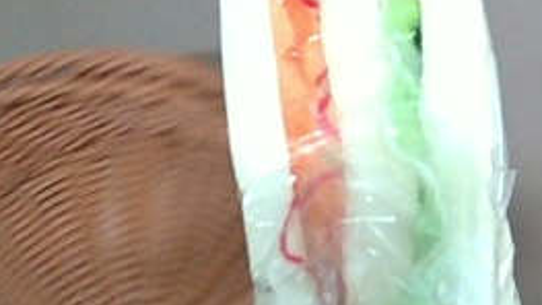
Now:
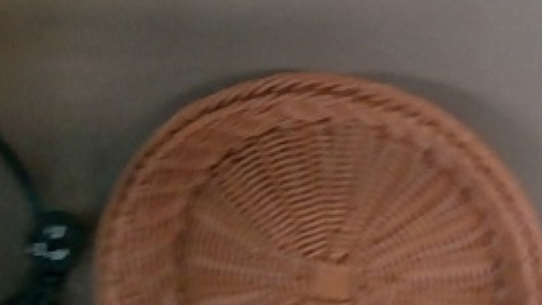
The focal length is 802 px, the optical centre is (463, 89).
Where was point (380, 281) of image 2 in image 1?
out of view
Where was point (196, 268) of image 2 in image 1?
out of view
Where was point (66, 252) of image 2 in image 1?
out of view
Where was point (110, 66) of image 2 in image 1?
out of view
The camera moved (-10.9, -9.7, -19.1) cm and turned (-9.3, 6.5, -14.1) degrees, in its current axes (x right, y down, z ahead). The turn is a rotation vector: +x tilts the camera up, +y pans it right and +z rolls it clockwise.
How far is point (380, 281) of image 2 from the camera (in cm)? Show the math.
Same point in image 1: out of view, so can't triangulate
Depth by eye ≈ 53.5 cm
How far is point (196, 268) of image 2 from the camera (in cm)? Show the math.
Same point in image 1: out of view, so can't triangulate
Depth by eye ≈ 54.6 cm
